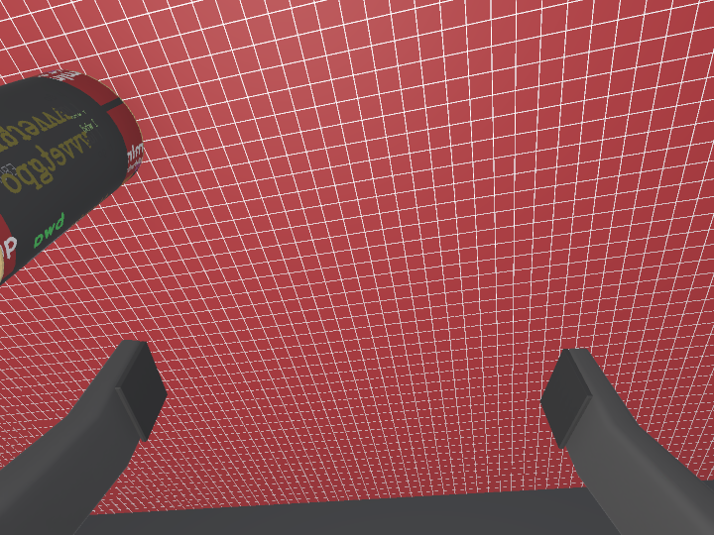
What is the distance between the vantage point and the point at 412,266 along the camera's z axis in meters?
0.291

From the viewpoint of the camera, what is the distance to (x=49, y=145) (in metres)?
0.178

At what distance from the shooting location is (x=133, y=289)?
0.314 metres

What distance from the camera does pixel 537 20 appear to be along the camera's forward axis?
0.205 metres

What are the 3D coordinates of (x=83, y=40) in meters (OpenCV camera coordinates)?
(-0.141, -0.118, 0.219)

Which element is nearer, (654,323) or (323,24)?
(323,24)

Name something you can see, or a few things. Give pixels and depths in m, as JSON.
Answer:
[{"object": "can", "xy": [59, 159], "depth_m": 0.181}]

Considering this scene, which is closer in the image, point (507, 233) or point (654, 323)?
point (507, 233)

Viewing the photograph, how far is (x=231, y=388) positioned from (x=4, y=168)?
26.2cm

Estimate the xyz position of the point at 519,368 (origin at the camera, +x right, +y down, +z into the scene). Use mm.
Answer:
(132, 82, 344)

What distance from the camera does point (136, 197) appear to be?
270 millimetres

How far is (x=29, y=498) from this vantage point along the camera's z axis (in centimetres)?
7.9

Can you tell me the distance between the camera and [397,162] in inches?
9.82

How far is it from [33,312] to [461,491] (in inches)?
17.31

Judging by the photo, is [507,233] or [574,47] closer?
[574,47]

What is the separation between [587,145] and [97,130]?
0.849ft

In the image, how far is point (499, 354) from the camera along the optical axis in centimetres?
33.6

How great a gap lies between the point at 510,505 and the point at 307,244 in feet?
1.429
